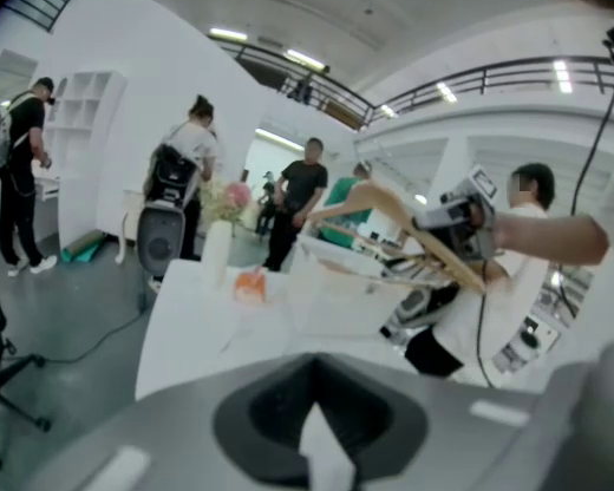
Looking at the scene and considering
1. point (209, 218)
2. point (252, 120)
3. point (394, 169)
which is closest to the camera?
point (209, 218)

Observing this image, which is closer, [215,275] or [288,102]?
[215,275]

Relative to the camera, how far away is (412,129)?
200.6 cm

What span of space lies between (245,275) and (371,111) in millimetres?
4495

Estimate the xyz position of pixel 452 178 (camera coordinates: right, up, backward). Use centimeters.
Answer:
(137.4, 67.6, -137.2)

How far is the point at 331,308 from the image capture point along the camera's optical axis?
43.5cm

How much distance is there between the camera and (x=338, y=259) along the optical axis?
2.218ft

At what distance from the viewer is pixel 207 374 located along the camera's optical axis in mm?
249

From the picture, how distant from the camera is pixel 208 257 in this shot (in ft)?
1.549

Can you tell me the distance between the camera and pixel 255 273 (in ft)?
1.899

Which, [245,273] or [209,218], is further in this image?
[245,273]

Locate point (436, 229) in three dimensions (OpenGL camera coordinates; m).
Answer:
(0.211, 0.031, -0.253)

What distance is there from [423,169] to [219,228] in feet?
12.964

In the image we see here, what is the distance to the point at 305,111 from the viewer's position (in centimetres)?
303.3

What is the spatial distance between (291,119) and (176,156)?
2.864 metres

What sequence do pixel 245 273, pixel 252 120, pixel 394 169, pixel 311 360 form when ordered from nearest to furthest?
pixel 311 360 < pixel 245 273 < pixel 252 120 < pixel 394 169

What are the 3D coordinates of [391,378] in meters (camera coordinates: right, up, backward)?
(0.037, -0.057, -0.060)

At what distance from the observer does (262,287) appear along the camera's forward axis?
0.554m

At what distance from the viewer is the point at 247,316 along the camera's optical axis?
439 millimetres

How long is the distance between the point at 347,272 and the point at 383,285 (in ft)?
0.421

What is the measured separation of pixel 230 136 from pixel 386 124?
2323 mm

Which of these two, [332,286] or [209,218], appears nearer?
[332,286]

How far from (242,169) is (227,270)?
5.419 feet
